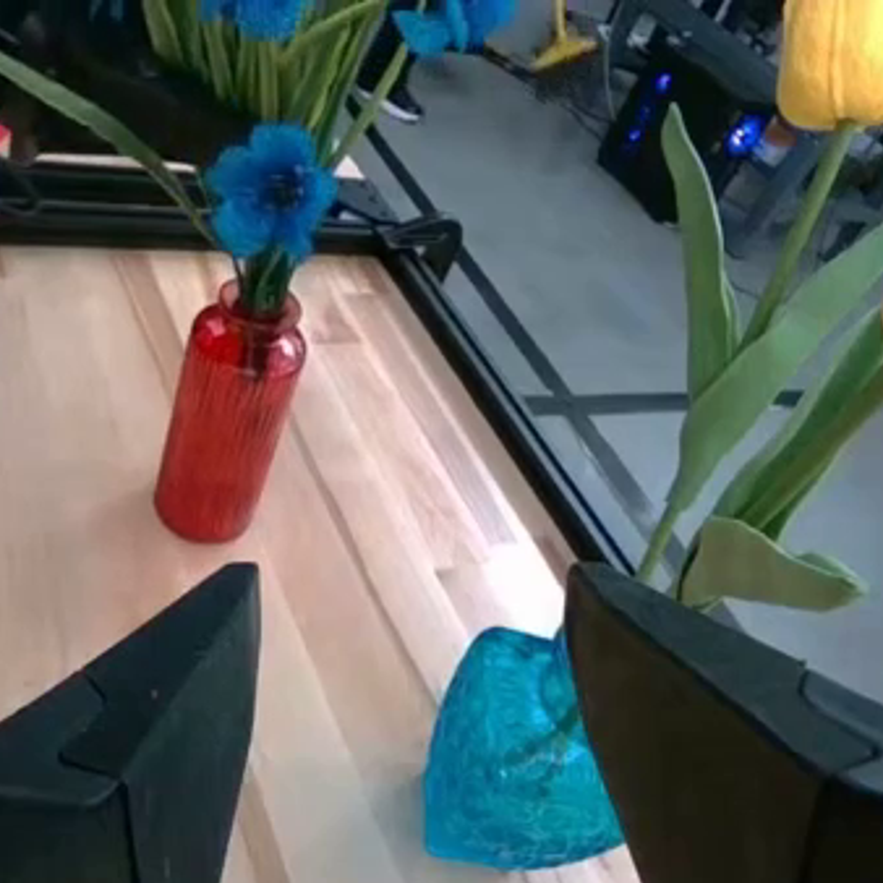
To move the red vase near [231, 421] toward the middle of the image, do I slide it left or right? right
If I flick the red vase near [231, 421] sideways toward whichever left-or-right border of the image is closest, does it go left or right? left
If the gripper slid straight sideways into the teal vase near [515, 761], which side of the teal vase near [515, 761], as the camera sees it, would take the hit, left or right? left
